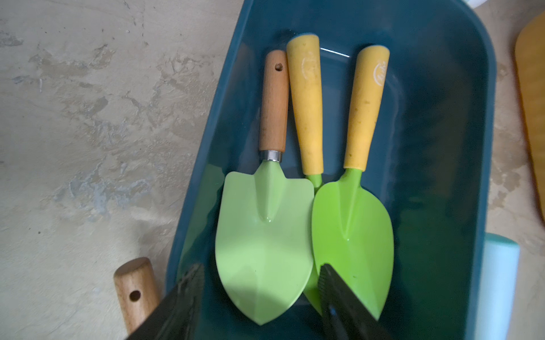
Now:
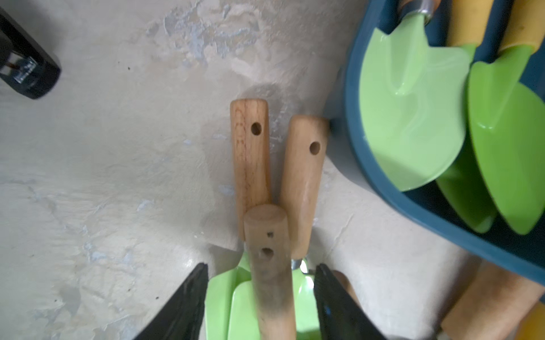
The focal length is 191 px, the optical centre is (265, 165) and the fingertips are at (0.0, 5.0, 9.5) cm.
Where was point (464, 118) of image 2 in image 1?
[312, 241]
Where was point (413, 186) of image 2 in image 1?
[277, 313]
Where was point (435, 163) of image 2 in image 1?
[292, 289]
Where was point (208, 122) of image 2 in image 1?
[114, 268]
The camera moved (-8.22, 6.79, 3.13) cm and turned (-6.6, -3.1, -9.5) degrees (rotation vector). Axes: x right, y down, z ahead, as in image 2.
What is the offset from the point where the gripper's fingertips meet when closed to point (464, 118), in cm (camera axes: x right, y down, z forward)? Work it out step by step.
Same point in image 1: (312, 241)
Lens distortion: small
Corrected for the turn = (312, 241) rotated by (6.6, 3.1, 9.5) degrees = (310, 225)
Disparity in x = 310 - 464 = -154 px
Pixels from centre = 310 - 265 = 45 px
Depth = (focal length * move right - pixels from centre * move ahead) / disparity = (191 * (-8.22) - 45 * 3.13) / (-154) = (-1570.02 - 140.85) / (-154) = -1710.87 / (-154) = 11.1 cm
Right of the camera = (x - centre x) * depth / focal length = (464 - 265) * 11.1 / 191 = 11.6 cm
Down from the camera = (y - centre y) * depth / focal length = (118 - 165) * 11.1 / 191 = -2.7 cm
From the fingertips = (right, down, depth) - fingertips = (11.6, -2.7, 11.1) - (0.0, 5.0, 9.5) = (11.6, -7.7, 1.6) cm
Would the fingertips close on that exact spot? no
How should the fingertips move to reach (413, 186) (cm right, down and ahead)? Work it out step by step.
Same point in image 1: (277, 313)
Lens distortion: small
Corrected for the turn = (277, 313) rotated by (6.6, 3.1, 9.5) degrees = (265, 282)
Disparity in x = 265 - 413 = -148 px
Pixels from centre = 265 - 265 = 0 px
Depth = (focal length * move right - pixels from centre * move ahead) / disparity = (191 * (-8.22) - 0 * 3.13) / (-148) = (-1570.02 - 0) / (-148) = -1570.02 / (-148) = 10.6 cm
Right of the camera = (x - centre x) * depth / focal length = (413 - 265) * 10.6 / 191 = 8.2 cm
Down from the camera = (y - centre y) * depth / focal length = (186 - 165) * 10.6 / 191 = 1.2 cm
From the fingertips = (right, down, depth) - fingertips = (8.2, 1.2, 10.6) - (0.0, 5.0, 9.5) = (8.2, -3.8, 1.1) cm
Would the fingertips close on that exact spot? no
